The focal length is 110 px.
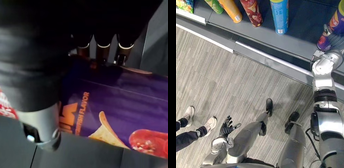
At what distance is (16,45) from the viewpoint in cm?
4.2

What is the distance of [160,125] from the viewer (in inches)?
3.03

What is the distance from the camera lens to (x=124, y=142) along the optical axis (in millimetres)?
83

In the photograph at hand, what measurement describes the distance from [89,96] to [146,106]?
43 millimetres

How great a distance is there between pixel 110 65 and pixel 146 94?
0.036m

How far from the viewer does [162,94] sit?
8.0 centimetres

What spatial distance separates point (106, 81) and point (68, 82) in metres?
0.029

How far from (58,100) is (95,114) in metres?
0.031

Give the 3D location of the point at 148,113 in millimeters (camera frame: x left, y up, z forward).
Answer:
(-47, -22, 78)

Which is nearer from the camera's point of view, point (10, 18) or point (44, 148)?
point (10, 18)

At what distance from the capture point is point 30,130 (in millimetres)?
66

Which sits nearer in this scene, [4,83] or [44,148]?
[4,83]

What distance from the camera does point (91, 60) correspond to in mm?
95

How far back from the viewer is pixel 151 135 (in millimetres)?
78

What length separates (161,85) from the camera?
0.083 meters

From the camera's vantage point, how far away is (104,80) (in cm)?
8.2

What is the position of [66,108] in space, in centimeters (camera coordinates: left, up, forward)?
(1.3, -1.9, 8.1)

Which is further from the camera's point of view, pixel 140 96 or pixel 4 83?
pixel 140 96

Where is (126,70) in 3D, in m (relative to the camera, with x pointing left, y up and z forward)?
(-0.035, 0.011, 0.089)

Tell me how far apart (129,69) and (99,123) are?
2.05 inches
